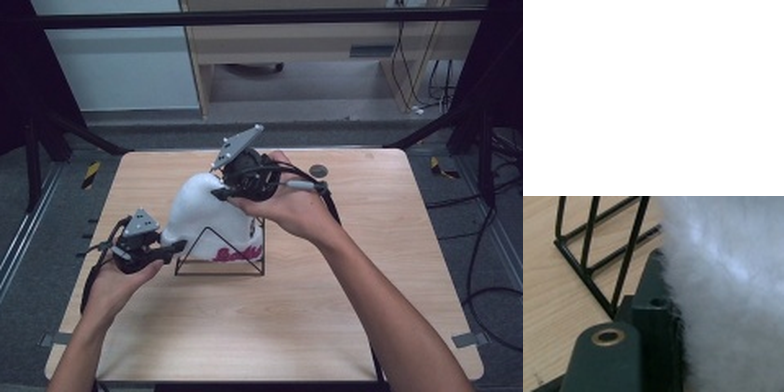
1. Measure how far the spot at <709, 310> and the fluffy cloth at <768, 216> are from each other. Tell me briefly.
Just about 0.8 inches.
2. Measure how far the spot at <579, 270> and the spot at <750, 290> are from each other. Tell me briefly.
Just about 6.5 inches.
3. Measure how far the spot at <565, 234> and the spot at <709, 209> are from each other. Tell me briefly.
Just about 7.2 inches.
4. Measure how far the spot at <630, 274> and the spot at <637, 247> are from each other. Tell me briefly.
Just about 0.7 inches.
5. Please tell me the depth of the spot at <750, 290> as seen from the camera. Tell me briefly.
Maybe 2.8 inches.
